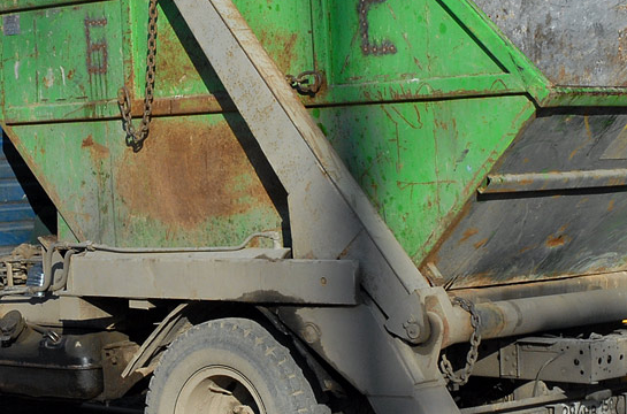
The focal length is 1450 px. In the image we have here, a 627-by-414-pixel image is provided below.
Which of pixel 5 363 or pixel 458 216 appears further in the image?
pixel 5 363

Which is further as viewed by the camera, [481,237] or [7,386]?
[7,386]

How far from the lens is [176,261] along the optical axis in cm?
657

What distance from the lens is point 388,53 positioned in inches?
239

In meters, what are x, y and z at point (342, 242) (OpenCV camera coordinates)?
(0.12, 0.14, 6.01)

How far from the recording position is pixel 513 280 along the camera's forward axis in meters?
6.57

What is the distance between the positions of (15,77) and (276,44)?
5.82 feet

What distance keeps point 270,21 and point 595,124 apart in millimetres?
1508

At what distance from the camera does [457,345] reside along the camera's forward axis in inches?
242

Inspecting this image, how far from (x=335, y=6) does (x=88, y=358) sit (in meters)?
2.11

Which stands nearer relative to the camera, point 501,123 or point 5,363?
point 501,123

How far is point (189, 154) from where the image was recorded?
22.3 feet

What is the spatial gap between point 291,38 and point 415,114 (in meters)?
0.78

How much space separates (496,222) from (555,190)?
302mm

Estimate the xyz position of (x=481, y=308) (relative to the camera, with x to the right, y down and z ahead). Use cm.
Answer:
(68, 41, 598)

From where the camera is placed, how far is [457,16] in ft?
19.1

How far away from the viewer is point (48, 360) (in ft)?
23.2

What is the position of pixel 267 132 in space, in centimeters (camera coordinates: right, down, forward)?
(-20, -32, 624)

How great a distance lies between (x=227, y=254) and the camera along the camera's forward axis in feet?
21.4

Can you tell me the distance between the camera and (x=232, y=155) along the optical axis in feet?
21.7

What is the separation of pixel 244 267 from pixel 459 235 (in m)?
0.95
